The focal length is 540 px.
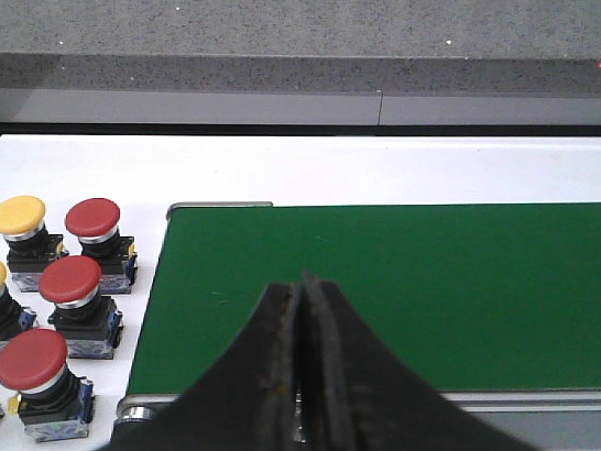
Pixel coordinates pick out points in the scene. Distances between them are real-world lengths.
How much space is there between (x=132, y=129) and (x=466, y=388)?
0.444 meters

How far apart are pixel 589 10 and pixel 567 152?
0.175 m

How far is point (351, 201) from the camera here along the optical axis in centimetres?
51.1

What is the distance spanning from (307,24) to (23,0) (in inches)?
13.18

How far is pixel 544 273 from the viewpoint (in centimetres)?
35.9

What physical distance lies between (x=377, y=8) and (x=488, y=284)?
1.251 feet

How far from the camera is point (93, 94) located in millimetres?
557

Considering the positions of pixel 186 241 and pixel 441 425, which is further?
pixel 186 241

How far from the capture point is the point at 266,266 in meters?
0.365

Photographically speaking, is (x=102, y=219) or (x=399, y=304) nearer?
(x=399, y=304)

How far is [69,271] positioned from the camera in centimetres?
35.2

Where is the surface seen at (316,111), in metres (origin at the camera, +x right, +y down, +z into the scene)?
(0.017, -0.122, 0.573)

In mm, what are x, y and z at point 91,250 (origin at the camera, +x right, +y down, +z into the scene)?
(-152, 18, 397)

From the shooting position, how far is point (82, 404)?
345mm

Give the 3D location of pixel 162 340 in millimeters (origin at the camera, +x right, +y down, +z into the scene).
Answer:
(-81, 68, 324)

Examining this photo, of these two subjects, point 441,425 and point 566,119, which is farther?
point 566,119

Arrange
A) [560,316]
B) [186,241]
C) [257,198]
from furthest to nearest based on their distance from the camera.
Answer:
[257,198] → [186,241] → [560,316]

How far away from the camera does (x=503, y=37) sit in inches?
21.54

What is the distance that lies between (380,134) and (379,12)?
13.9cm

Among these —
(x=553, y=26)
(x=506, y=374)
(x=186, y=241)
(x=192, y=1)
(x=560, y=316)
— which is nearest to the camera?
(x=506, y=374)

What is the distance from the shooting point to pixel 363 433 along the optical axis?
6.2 cm

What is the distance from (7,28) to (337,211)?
1.382 ft

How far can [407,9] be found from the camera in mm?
602
